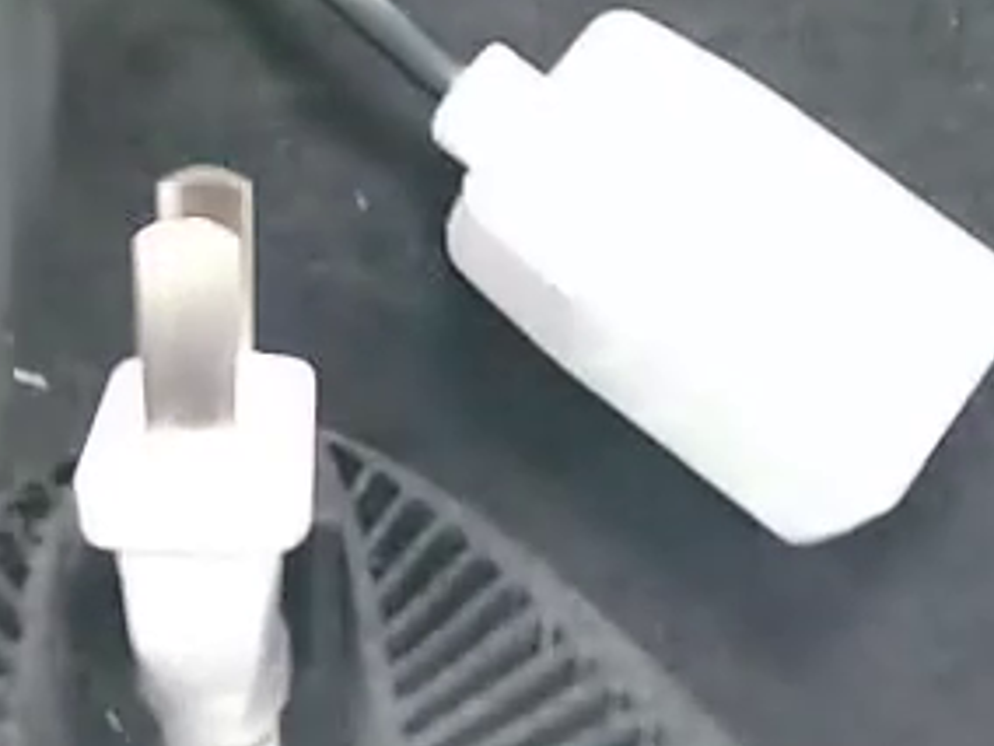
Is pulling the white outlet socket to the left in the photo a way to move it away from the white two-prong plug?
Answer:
no
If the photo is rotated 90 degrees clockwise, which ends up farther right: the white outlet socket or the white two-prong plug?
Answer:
the white outlet socket
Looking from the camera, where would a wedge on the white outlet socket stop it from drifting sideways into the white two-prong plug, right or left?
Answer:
left
